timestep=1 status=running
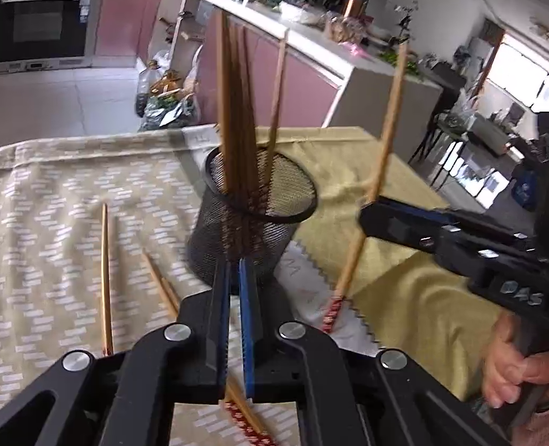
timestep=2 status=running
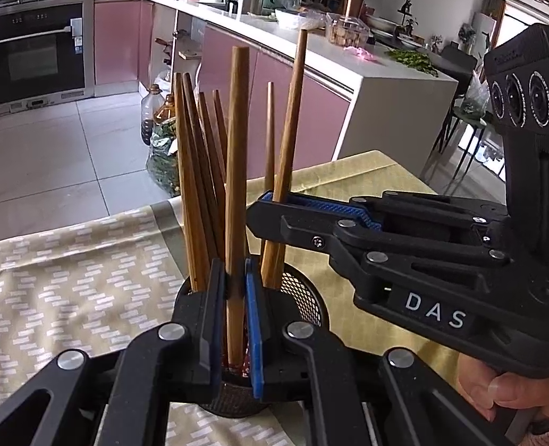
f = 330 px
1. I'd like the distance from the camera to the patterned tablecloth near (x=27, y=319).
about 21.6 centimeters
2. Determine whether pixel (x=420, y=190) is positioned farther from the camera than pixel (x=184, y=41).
no
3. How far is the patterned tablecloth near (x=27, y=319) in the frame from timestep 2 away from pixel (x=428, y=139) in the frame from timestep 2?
about 122.7 centimeters
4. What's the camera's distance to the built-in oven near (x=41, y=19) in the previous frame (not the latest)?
about 143.6 centimeters
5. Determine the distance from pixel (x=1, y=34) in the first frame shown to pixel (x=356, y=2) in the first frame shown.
about 218.5 centimeters
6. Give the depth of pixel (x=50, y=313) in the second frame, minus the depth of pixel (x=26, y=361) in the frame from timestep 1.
6.7 centimeters
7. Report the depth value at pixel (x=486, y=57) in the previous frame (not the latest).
about 499.9 centimeters
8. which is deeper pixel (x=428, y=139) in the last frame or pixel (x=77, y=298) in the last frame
pixel (x=428, y=139) in the last frame
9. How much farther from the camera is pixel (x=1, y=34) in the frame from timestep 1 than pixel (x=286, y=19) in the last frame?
35.0 centimeters
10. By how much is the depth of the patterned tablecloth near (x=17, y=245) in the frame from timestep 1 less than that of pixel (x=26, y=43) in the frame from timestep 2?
119.9 centimeters
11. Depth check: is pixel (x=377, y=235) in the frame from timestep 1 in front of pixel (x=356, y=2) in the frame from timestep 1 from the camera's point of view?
yes
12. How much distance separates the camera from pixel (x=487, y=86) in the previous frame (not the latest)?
about 501.4 centimeters
